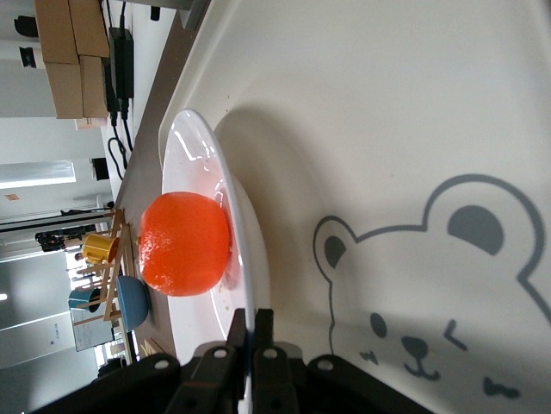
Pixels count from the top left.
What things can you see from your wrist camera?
I can see a round orange object, a white dish, a white tray with a bear drawing, mugs on a wooden rack, cardboard boxes, a black power adapter with cables, and the tips of a black gripper.
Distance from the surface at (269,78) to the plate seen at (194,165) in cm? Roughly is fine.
about 8 centimeters
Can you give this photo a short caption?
A shiny orange ball-like object sits in a white dish beside a tray printed with a winking bear face.
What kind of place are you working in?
An indoor room, at a tabletop
